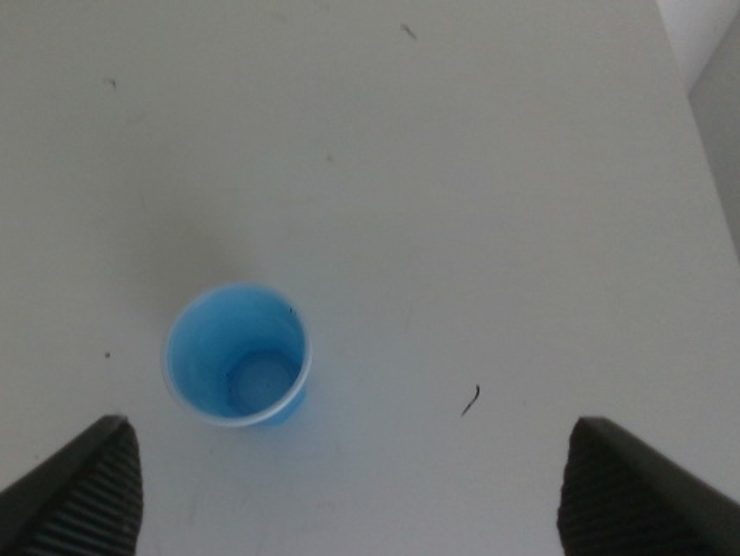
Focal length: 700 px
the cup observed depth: 0.411 m
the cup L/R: Left
